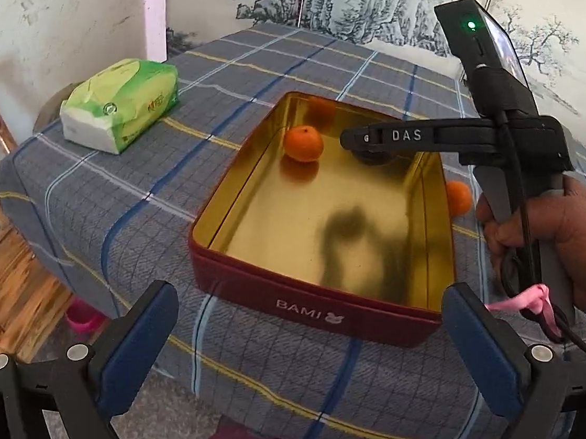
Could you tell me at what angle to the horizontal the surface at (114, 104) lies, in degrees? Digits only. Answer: 34
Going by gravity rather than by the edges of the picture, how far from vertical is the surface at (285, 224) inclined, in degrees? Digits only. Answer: 88
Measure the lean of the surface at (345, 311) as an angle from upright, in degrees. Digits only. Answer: 1
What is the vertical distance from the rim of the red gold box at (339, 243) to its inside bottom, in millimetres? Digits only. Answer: 48
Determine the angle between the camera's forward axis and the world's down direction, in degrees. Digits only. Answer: 43
